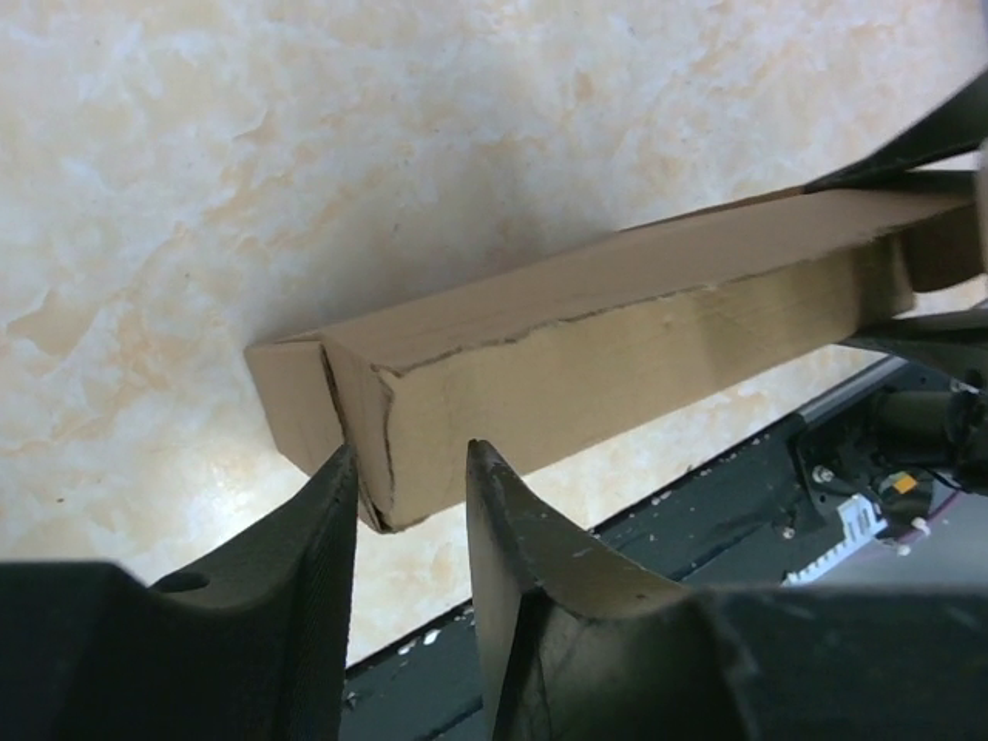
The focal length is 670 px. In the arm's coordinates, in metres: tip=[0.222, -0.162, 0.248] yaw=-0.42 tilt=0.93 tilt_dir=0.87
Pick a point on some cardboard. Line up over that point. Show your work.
Cardboard: at (537, 358)
Spot straight below the gripper: (283, 412)
Offset right in the picture ≈ 0.056 m
Offset up in the picture ≈ 0.024 m
Picture right, in the arm's axes = (cos(yaw), sin(yaw)) = (cos(-0.42), sin(-0.42)) = (0.913, -0.408)
Picture up, in the arm's axes = (-sin(yaw), cos(yaw)) = (0.408, 0.913)
Move = offset right · picture right + offset up · picture up = 0.056 · (0.913, -0.408) + 0.024 · (0.408, 0.913) = (0.061, -0.001) m
Target = tip + move = (0.222, -0.162) + (0.061, -0.001) = (0.283, -0.163) m
Distance to move = √(0.061² + (-0.001)²) = 0.061 m
Lined up to begin with (within 0.02 m)? 0.061 ≥ 0.02, so no
